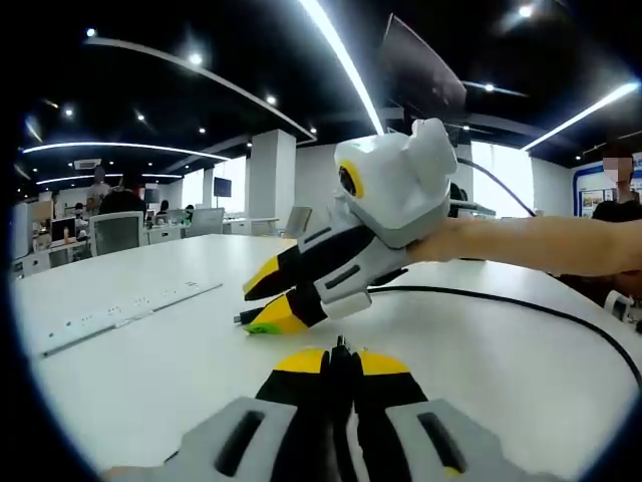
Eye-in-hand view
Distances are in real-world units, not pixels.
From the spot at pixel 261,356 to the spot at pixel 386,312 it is 12.7 cm.
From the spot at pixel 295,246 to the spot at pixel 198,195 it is 620.7 cm.
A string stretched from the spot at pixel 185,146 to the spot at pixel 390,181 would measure 567.4 cm.
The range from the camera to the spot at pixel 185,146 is 369.5 cm.
